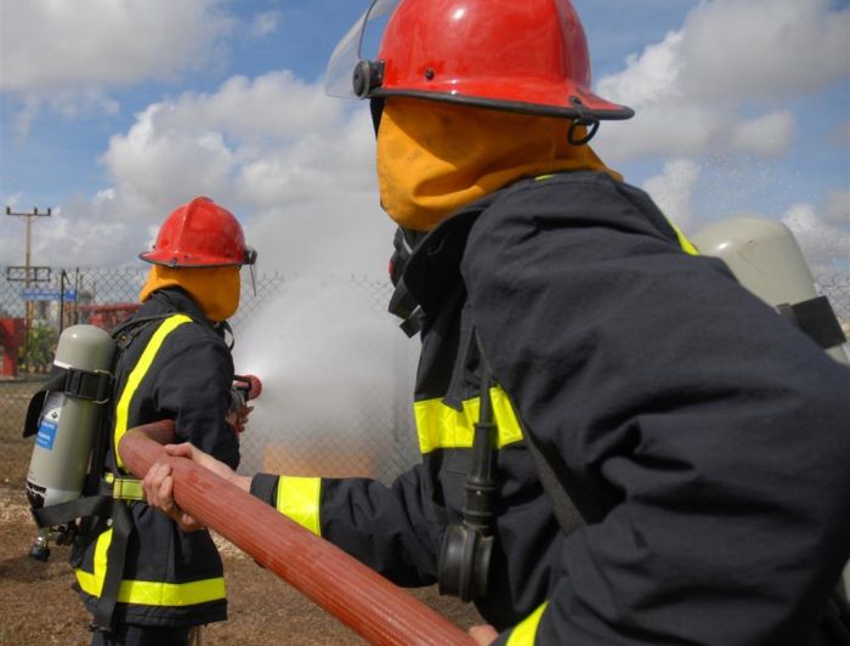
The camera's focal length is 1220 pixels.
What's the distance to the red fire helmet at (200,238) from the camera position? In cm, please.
About 368.5 cm.

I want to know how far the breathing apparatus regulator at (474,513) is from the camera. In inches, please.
About 57.9 in.

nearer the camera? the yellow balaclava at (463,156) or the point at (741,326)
The point at (741,326).

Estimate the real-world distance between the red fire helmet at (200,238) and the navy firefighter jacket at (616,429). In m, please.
About 2.623 m.

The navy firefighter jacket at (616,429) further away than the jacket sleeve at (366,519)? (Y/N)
N.

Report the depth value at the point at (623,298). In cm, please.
About 124.8 cm.

